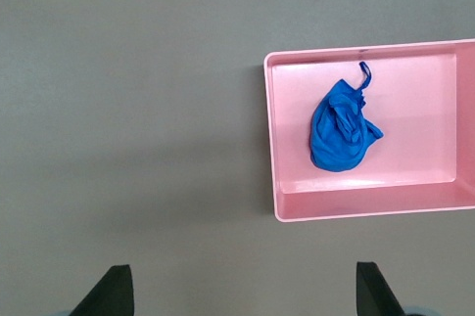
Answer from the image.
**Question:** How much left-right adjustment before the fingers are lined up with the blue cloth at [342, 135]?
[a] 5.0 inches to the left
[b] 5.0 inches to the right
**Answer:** [b] 5.0 inches to the right

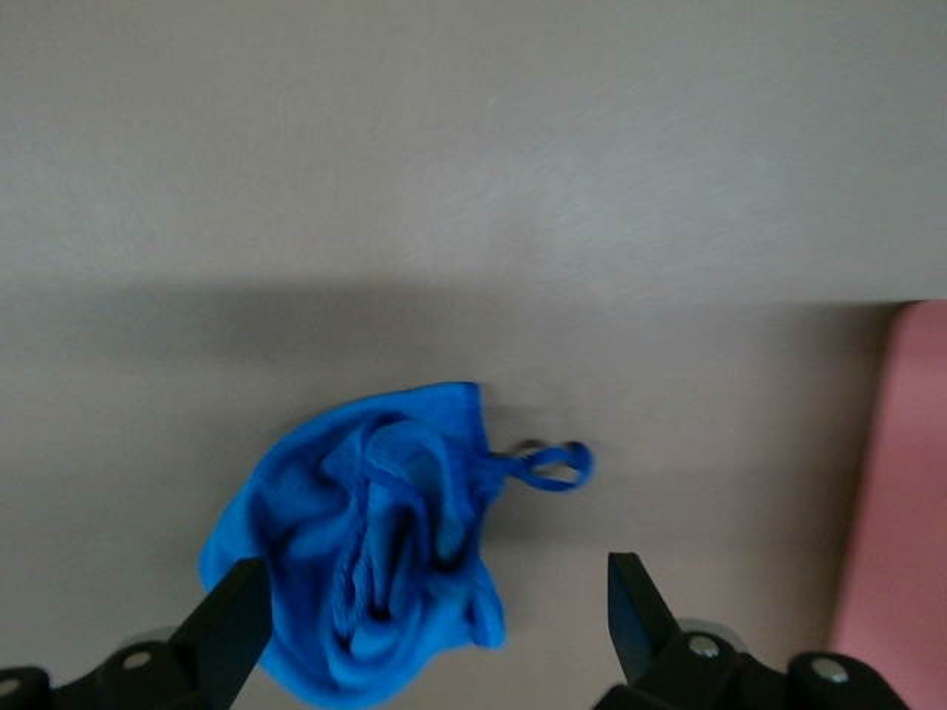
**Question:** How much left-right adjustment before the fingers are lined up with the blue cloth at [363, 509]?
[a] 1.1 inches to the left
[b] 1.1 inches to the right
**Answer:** [a] 1.1 inches to the left

